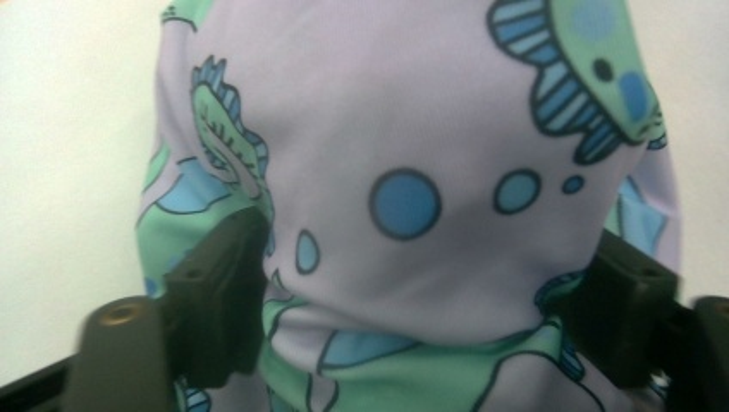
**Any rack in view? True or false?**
False

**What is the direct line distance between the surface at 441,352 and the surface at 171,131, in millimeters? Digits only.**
83

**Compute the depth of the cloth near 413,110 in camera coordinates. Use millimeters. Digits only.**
50

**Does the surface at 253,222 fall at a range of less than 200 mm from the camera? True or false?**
True

